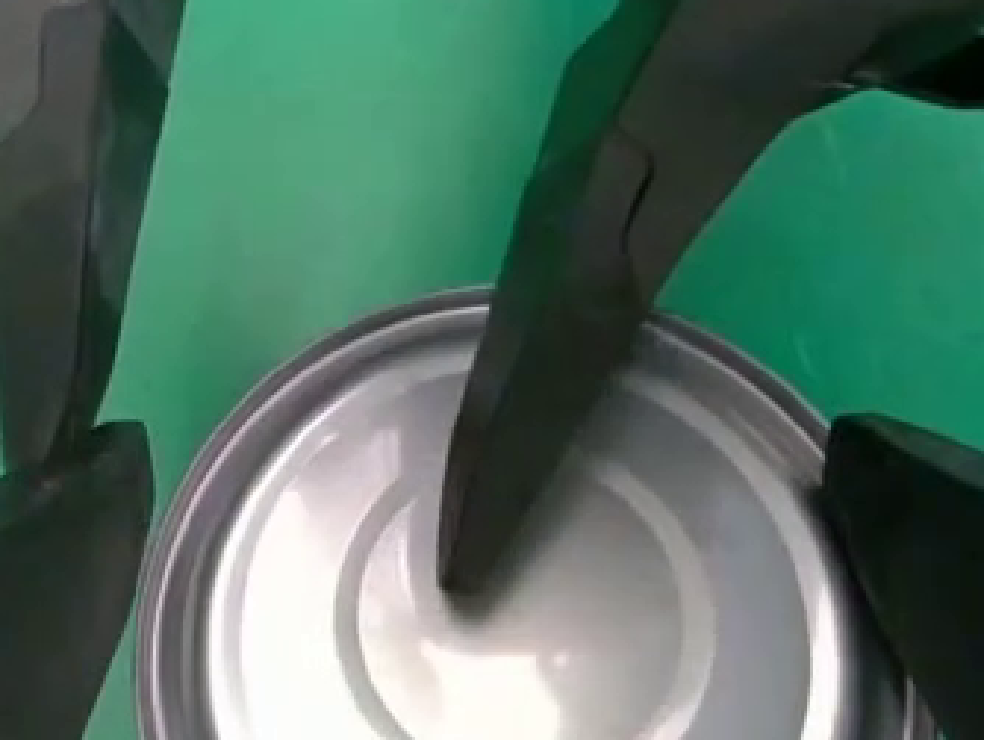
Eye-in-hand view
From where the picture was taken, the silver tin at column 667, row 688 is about 4 inches away.
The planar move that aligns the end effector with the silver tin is 1 inch right and 1 inch down.
